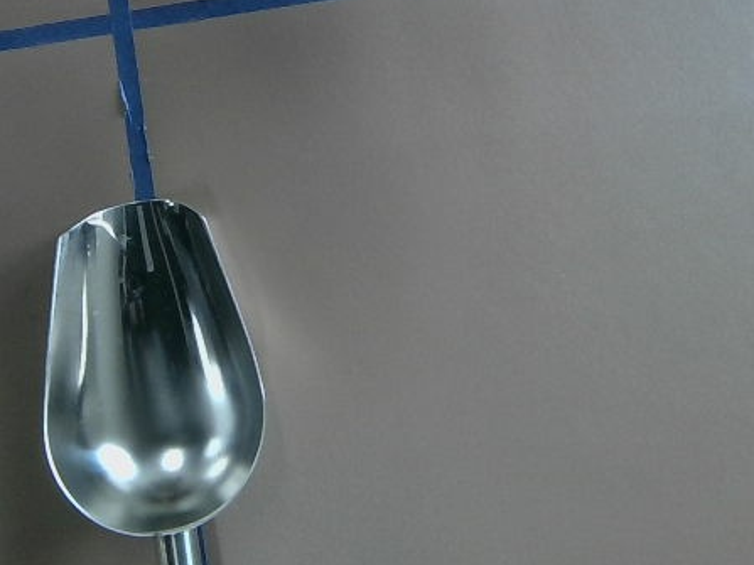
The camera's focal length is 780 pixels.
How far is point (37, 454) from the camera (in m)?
0.382
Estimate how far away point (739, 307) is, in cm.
37.2
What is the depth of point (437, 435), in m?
0.376
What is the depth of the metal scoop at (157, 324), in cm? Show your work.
Actual size ≈ 14.7 cm
Edge pixels: (147, 536), (163, 200)
Size in the image = √((163 − 147)² + (536 − 200)²) = 336 px
Depth = focal length × actual size / size in the image = 780 × 14.7 / 336 = 34.1 cm
